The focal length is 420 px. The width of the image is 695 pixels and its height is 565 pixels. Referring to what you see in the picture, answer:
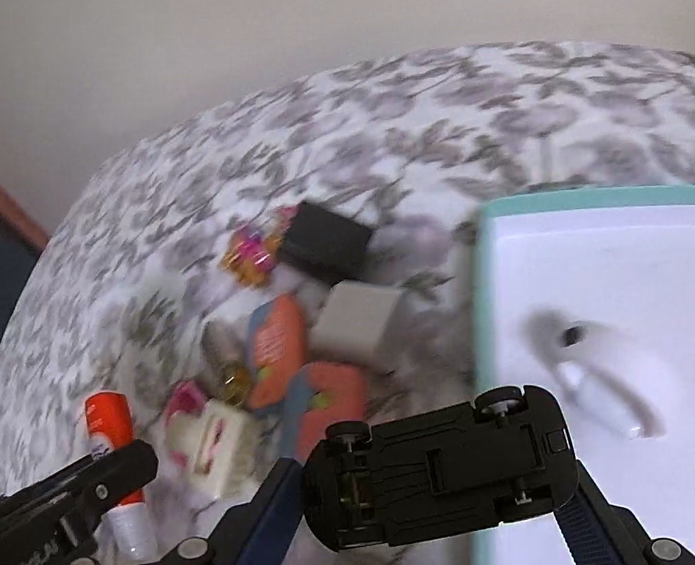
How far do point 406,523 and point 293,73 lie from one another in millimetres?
561

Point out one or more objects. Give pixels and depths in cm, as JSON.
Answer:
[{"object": "upside-down black toy car", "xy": [441, 473], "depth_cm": 9.0}]

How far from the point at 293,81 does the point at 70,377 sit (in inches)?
17.30

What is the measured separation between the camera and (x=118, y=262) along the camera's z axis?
1.487 ft

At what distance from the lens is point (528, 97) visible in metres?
0.305

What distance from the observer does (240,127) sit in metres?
0.494

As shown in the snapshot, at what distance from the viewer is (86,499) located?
10.5 centimetres

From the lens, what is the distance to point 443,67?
15.09 inches

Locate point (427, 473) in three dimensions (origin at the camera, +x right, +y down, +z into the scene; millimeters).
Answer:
(19, 46, 93)

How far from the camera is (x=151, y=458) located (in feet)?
0.498

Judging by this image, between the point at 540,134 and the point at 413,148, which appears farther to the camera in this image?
the point at 413,148

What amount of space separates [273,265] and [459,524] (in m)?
0.237

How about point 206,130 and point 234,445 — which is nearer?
point 234,445

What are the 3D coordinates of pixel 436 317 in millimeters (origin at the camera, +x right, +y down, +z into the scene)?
(48, 19, 225)

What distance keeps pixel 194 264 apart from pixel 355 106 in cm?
21.4

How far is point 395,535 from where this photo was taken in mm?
89

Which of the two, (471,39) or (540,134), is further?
(471,39)

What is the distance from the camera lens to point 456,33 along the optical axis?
401 millimetres
